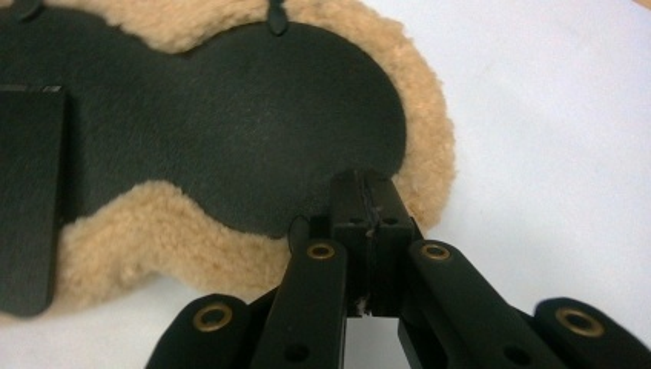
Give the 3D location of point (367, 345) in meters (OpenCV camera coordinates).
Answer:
(0.016, 0.058, 0.121)

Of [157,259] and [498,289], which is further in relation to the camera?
[498,289]

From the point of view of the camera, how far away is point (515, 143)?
0.16m

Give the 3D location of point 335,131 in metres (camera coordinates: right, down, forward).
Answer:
(0.004, -0.021, 0.131)

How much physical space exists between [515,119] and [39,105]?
0.651ft

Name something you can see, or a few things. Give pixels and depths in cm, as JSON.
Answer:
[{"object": "black strap", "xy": [28, 200], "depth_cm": 9.4}]

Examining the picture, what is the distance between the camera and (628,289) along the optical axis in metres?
0.14

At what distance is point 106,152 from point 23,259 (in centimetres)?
3.6

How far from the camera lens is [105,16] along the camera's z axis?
0.408 feet

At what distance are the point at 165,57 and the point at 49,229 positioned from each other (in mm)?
71

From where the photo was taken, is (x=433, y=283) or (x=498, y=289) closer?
(x=433, y=283)

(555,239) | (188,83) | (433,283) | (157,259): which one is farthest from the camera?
(555,239)

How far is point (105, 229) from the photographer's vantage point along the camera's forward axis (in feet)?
0.32

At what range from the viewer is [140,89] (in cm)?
11.7

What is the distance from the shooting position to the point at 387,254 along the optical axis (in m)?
0.08

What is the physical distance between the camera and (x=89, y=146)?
0.343ft

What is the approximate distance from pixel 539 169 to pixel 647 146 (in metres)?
0.07

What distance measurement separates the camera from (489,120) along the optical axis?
167mm
